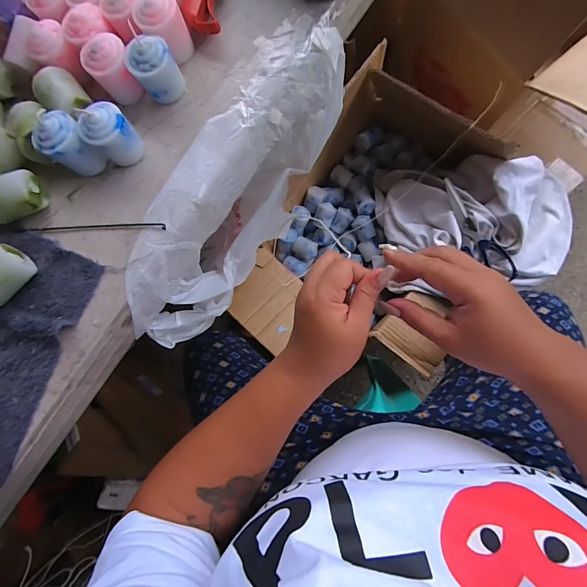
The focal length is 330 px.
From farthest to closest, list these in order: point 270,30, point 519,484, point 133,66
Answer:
1. point 270,30
2. point 133,66
3. point 519,484

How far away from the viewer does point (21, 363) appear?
285 mm

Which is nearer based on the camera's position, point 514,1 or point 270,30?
point 270,30

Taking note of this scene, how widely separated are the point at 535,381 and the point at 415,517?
0.13m

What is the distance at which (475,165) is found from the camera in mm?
542

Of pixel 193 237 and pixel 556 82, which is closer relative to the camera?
pixel 193 237

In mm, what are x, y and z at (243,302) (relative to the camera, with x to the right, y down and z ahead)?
(-86, 15, 565)

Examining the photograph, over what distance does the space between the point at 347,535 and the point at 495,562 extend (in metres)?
0.07

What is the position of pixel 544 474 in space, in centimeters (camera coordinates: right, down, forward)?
(16.6, 12.0, 21.7)

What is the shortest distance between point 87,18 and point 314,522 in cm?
41.8

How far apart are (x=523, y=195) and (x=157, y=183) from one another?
50.1 cm

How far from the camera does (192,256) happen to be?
329 mm

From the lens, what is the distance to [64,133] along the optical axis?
0.26 meters

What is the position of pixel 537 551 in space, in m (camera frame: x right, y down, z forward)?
(0.121, 0.128, 0.163)

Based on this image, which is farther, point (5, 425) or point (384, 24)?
point (384, 24)

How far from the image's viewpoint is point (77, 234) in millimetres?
299

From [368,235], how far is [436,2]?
383 mm

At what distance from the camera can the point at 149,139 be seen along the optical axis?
1.005ft

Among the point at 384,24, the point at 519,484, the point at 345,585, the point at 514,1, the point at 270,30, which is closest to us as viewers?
the point at 345,585

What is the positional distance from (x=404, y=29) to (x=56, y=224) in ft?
2.27

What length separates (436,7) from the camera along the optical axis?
0.54 metres

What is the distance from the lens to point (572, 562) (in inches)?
6.14

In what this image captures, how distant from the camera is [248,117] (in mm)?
292
